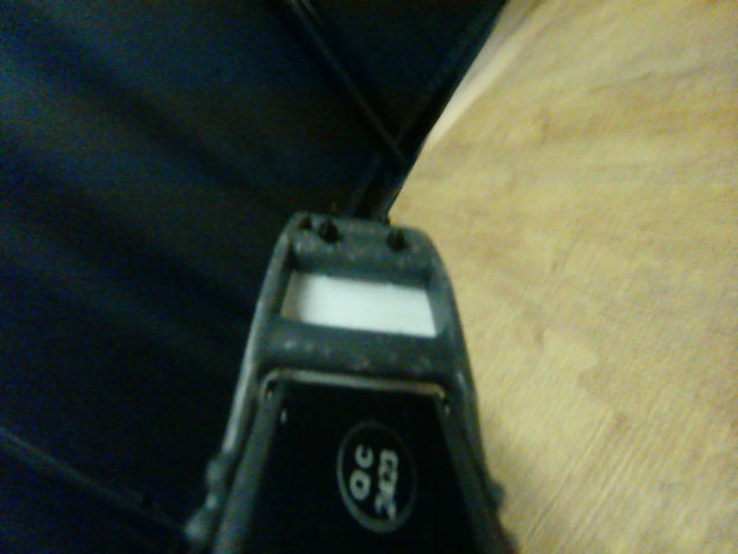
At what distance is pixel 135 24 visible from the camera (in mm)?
441

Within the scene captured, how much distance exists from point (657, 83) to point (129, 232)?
24.23 inches

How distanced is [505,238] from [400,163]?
33.9 centimetres

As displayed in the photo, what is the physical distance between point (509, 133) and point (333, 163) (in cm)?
28.8

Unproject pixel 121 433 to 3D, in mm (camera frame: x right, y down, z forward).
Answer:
(-331, 274, 475)

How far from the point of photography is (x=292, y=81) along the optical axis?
0.528m

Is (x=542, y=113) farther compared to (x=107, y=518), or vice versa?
(x=107, y=518)

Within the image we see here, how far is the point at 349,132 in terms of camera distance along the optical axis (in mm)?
570

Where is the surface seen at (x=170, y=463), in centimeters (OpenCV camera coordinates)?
(-27.2, 33.6, 50.1)

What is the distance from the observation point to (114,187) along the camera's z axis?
45.5cm

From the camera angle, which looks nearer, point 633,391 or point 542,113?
point 633,391

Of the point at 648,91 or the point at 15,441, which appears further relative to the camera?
the point at 15,441

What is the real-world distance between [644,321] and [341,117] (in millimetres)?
509

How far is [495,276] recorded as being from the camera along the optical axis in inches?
11.05

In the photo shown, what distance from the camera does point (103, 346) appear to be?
18.19 inches

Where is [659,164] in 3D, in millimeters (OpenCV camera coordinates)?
(218, -59, 208)

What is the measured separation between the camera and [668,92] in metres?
0.226

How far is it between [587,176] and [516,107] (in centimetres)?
18.4

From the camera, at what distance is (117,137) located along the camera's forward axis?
0.450 m

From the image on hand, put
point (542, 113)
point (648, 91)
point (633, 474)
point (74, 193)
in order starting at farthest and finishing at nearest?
point (74, 193), point (542, 113), point (648, 91), point (633, 474)

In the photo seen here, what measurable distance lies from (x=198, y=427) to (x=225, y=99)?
52.5 centimetres

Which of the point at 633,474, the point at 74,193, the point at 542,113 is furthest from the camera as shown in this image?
the point at 74,193

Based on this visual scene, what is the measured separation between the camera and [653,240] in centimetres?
18.8
